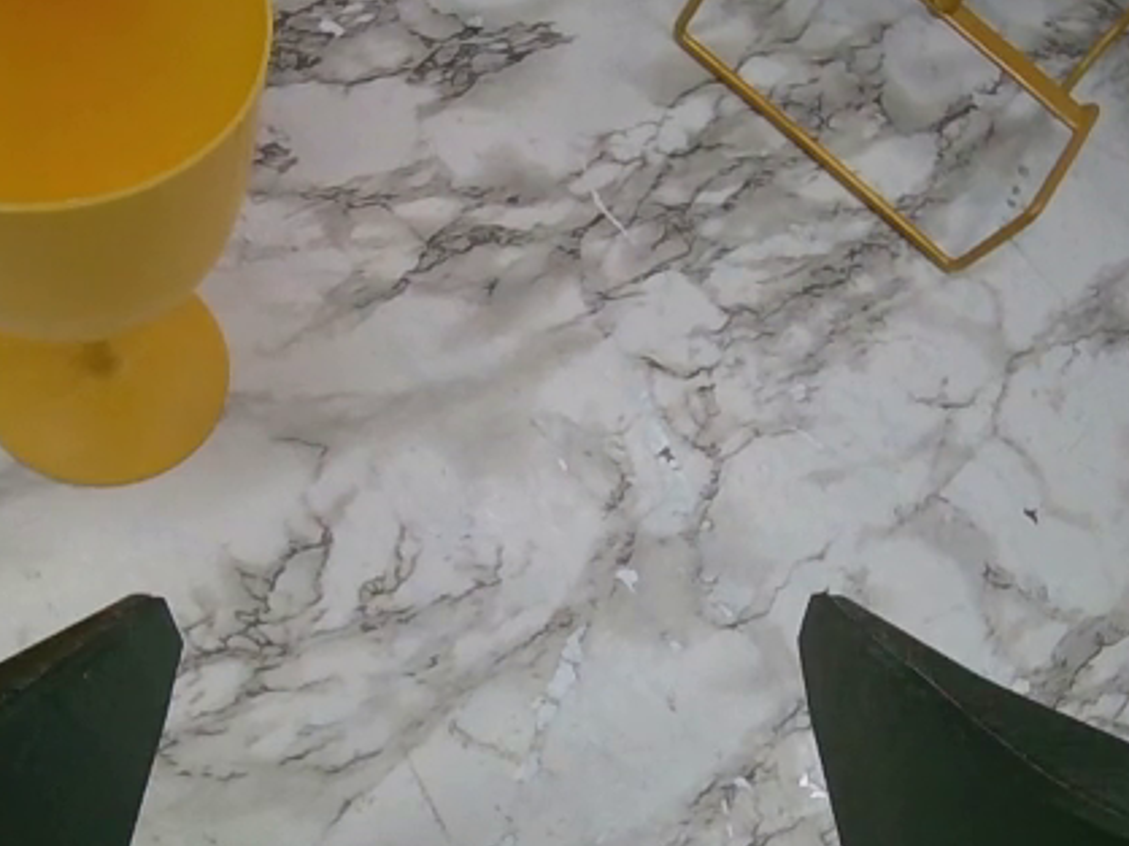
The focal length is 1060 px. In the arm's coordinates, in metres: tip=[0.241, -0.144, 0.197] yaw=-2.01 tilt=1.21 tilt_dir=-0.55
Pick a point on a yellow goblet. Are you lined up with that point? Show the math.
Yellow goblet: pixel (6, 25)
Going straight down, the gripper lands at: (341, 736)
Offset right in the picture ≈ -0.091 m
Offset up in the picture ≈ 0.132 m
Picture right, in the arm's axes = (cos(yaw), sin(yaw)) = (cos(-2.01), sin(-2.01)) = (-0.425, -0.905)
Picture up, in the arm's axes = (-sin(yaw), cos(yaw)) = (0.905, -0.425)
Move = offset right × picture right + offset up × picture up = -0.091 × (-0.425, -0.905) + 0.132 × (0.905, -0.425) = (0.158, 0.026) m
New position = tip + move = (0.241, -0.144) + (0.158, 0.026) = (0.399, -0.118) m
Distance to move = √(0.158² + 0.026²) = 0.160 m
Lined up (within 0.02 m)? 0.160 ≥ 0.02, so no
